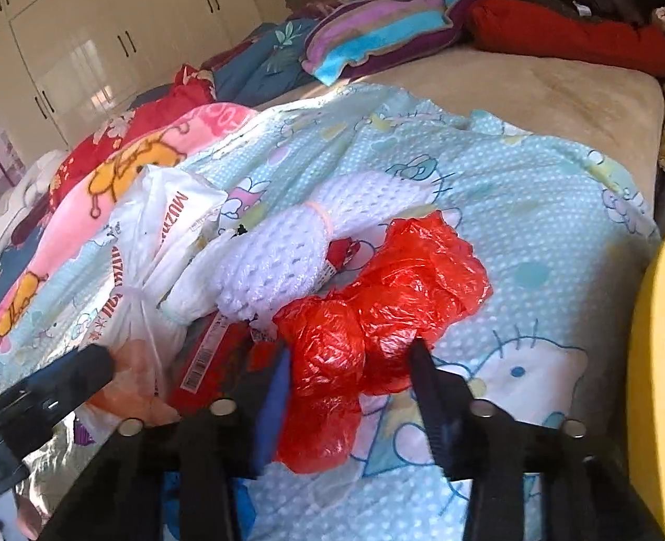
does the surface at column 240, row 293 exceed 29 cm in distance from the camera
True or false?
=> false
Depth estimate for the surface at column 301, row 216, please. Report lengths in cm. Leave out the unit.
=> 16.3
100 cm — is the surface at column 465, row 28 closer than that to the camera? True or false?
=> true
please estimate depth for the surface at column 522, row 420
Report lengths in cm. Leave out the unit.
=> 11.7
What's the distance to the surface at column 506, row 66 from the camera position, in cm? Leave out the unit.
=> 43.8
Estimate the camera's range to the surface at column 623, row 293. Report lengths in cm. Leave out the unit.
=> 13.5
